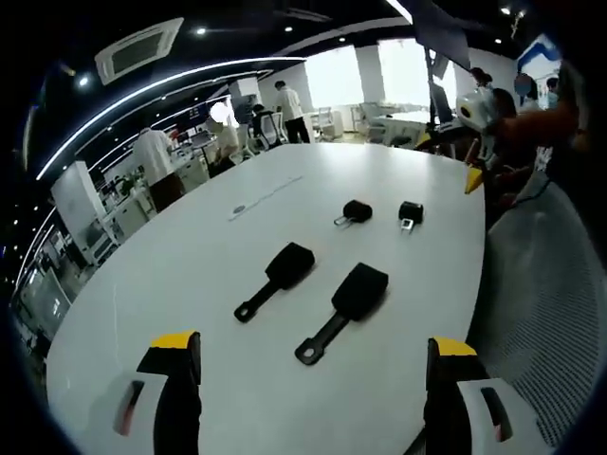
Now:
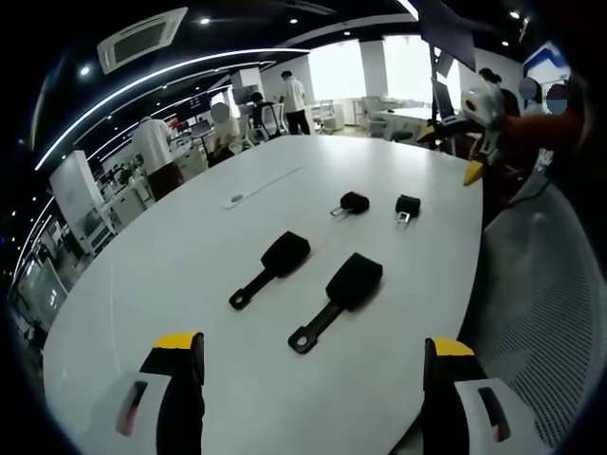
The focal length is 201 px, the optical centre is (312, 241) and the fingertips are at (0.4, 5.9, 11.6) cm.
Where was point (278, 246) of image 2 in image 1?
[282, 258]
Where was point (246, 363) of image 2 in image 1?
[251, 376]
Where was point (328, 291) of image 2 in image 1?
[334, 302]
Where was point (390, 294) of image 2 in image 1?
[395, 303]
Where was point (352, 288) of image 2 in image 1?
[358, 298]
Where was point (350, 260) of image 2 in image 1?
[355, 270]
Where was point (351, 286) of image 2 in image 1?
[357, 297]
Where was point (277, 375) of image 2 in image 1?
[283, 388]
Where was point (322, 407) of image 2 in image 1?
[330, 418]
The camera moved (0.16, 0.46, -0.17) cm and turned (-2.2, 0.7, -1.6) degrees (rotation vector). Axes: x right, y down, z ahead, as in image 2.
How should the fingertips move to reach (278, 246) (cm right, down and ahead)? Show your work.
Match in image 1: (282, 258)
Lens distortion: small
With the camera's turn undone = (282, 258) rotated by (2.2, -0.7, 1.6) degrees = (279, 249)
Parallax in y = 249 - 246 = 3 px, too small to triangulate
Depth ≈ 32.5 cm
Right of the camera = (x - centre x) · depth / focal length = (278 - 312) · 32.5 / 201 = -5.5 cm
Down from the camera = (y - centre y) · depth / focal length = (246 - 241) · 32.5 / 201 = 0.8 cm
From the fingertips = (right, down, depth) - fingertips = (-5.5, 0.8, 32.5) - (0.4, 5.9, 11.6) = (-5.9, -5.1, 20.9) cm
Between the fingers? no
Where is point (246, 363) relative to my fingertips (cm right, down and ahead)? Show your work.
Match in image 1: (251, 376)
Lens distortion: too large to triangulate
Depth ≈ 21.5 cm
Right of the camera ≈ -8.6 cm
Down from the camera ≈ 15.7 cm
From the fingertips = (right, down, depth) - fingertips = (-8.6, 15.7, 21.5) - (0.4, 5.9, 11.6) = (-9.0, 9.8, 9.9) cm
Between the fingers? no
